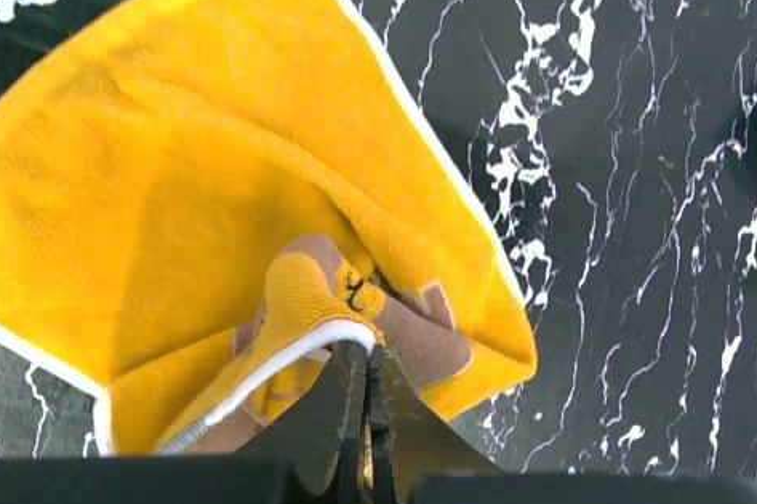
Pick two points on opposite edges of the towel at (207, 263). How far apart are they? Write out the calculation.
Physical size ≈ 22.2 cm
Opposite edges: (42, 365), (429, 126)
Size in pixels = √((429 - 42)² + (365 - 126)²) = 455 px
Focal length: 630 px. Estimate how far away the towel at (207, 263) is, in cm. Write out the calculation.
Depth = focal length × physical size / size in pixels = 630 × 22.2 / 455 = 30.7 cm
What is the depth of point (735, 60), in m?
0.426
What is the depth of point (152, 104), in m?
0.277
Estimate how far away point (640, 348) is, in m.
0.416
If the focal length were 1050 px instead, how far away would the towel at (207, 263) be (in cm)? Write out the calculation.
Depth = focal length × physical size / size in pixels = 1050 × 22.2 / 455 = 51.2 cm
